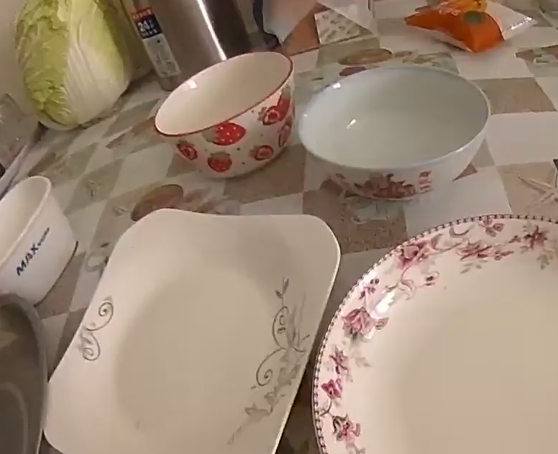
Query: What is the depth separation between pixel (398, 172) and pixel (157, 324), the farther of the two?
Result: 5.2 centimetres
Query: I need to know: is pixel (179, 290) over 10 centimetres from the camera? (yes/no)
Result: Yes
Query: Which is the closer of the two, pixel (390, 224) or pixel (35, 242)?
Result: Pixel (390, 224)
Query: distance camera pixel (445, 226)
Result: 21.6 centimetres
